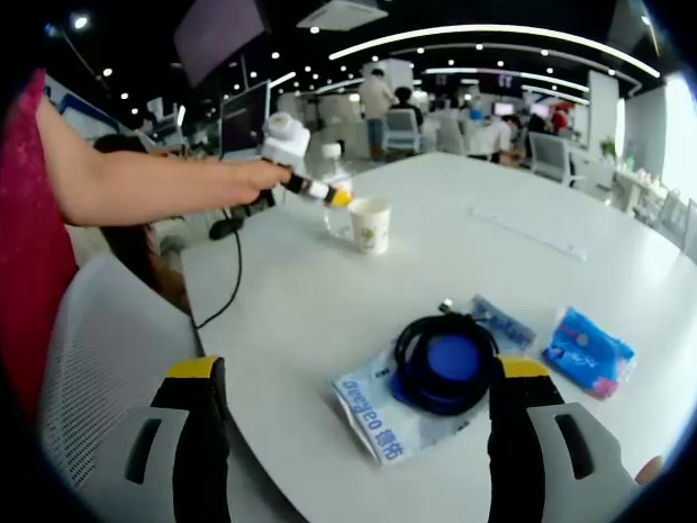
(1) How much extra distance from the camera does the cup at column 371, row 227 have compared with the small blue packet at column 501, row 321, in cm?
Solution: The cup at column 371, row 227 sits 14.7 cm further back.
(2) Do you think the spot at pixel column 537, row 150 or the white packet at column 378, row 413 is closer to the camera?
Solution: The white packet at column 378, row 413 is closest.
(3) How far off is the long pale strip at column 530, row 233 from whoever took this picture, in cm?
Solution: 40.3 cm or so.
